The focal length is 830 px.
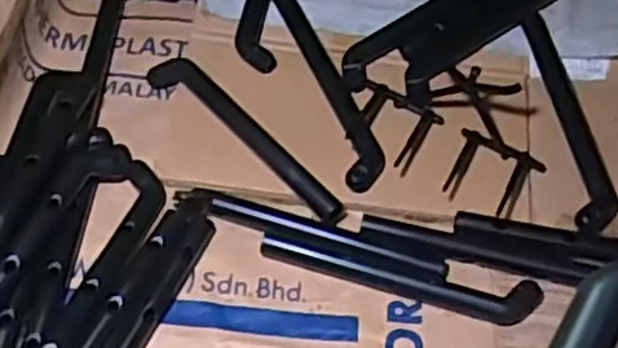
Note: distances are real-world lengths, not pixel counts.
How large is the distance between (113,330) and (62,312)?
1.66 inches

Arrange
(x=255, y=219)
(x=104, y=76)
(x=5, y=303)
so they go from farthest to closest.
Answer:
(x=104, y=76)
(x=255, y=219)
(x=5, y=303)

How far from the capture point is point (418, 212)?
764mm

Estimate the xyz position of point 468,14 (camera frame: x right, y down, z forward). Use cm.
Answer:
(16.3, -16.2, 85.0)

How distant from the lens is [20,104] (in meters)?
0.774

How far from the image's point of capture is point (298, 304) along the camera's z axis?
0.718 m

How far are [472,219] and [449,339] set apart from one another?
0.113 metres

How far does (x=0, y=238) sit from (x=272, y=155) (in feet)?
0.801

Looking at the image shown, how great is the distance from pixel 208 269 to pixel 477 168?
0.266 metres

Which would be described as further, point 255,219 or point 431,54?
point 431,54

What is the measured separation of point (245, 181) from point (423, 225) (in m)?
0.169

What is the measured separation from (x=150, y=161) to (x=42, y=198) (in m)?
0.116

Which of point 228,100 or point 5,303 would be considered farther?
point 228,100

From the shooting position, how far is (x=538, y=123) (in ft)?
2.688

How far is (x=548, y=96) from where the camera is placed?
82.2 centimetres

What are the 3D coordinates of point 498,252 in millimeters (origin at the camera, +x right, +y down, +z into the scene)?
(169, 70, 740)

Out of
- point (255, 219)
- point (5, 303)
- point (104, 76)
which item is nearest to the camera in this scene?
point (5, 303)

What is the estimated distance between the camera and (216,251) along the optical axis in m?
0.741

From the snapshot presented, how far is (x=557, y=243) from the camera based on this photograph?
2.396ft

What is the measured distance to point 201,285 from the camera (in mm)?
720

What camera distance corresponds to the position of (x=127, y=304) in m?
0.682

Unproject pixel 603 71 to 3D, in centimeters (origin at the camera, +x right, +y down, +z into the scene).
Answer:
(29.6, -10.3, 83.8)

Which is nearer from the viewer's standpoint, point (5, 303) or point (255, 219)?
point (5, 303)
